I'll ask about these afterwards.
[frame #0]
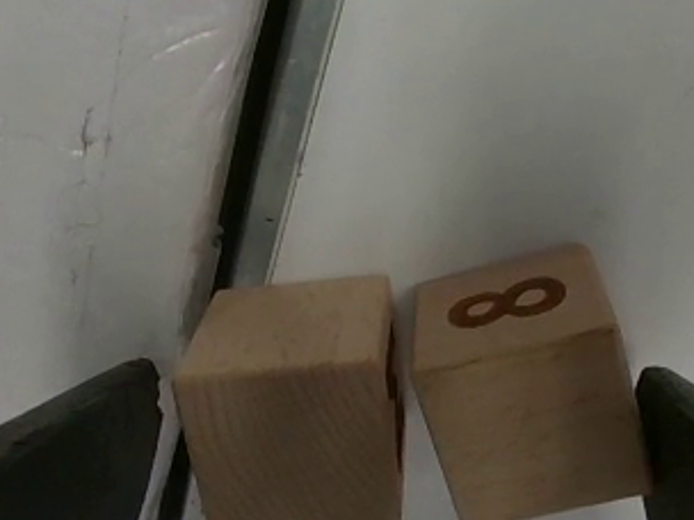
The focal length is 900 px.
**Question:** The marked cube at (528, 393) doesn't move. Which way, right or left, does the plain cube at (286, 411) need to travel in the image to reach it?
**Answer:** Right

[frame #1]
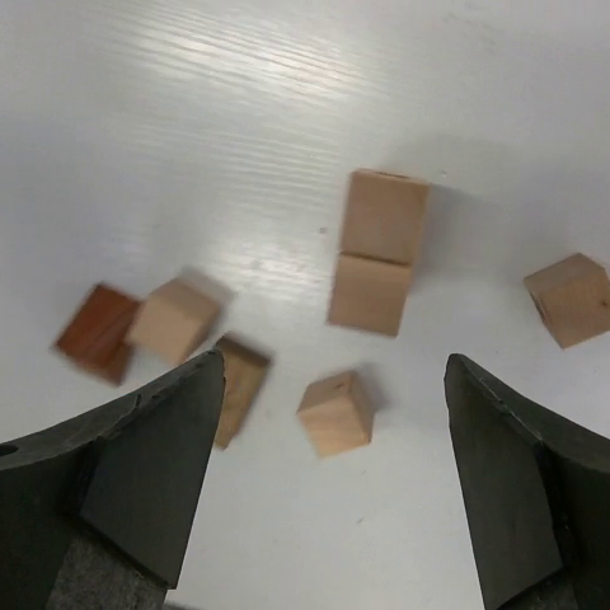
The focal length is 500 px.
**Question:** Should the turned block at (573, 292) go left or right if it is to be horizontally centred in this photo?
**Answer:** Left

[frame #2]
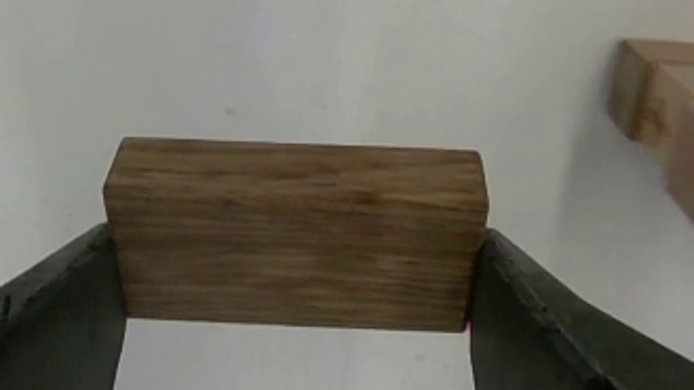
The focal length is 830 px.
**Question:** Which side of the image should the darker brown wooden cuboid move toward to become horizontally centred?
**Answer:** Right

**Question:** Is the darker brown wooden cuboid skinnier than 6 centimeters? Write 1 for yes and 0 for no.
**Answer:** 1

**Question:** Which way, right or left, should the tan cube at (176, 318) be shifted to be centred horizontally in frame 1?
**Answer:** Right

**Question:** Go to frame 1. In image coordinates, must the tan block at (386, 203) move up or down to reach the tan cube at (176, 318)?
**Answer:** Down

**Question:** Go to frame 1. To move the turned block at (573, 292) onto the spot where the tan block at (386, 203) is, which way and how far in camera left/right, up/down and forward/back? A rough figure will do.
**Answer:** 8 centimeters to the left, 3 centimeters up, 3 centimeters back

